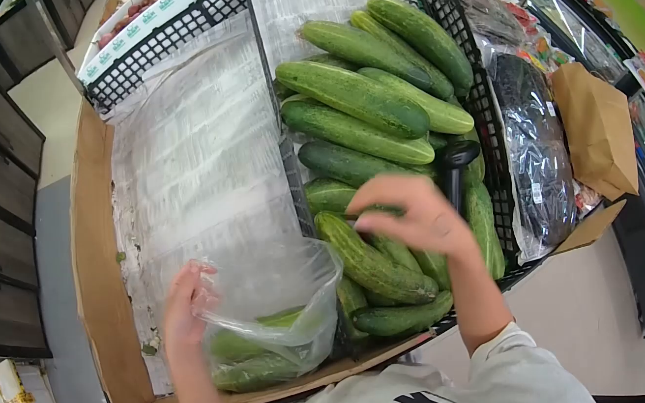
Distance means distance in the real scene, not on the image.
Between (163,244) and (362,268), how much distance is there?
1.260ft

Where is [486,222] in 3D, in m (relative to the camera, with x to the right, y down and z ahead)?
(0.278, 0.036, 0.461)

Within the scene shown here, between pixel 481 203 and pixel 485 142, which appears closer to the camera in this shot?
pixel 481 203

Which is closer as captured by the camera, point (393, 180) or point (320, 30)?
point (393, 180)

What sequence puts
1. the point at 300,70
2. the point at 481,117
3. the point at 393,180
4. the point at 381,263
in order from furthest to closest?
the point at 481,117 > the point at 381,263 > the point at 300,70 > the point at 393,180

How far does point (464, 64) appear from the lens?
17.23 inches

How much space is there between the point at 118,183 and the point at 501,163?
0.836 metres

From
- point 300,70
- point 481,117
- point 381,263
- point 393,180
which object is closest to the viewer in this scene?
point 393,180

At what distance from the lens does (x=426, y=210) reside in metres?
0.265

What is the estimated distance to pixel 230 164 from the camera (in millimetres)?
511

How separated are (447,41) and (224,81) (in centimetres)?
43.3

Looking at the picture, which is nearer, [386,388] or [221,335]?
[386,388]

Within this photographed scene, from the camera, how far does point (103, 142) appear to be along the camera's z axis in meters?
0.628

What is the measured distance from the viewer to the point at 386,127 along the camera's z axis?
1.268 feet

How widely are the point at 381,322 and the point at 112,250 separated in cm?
56.4

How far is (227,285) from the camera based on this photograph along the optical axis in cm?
44.8

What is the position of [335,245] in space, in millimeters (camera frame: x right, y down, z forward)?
(18, 59, 410)

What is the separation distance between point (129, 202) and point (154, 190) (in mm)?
97

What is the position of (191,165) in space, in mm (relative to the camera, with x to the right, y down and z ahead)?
(-255, -69, 550)

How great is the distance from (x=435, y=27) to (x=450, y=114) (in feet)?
0.496

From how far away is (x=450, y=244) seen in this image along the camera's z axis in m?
0.272

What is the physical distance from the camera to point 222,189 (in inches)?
19.90

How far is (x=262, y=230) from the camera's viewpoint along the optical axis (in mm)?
491
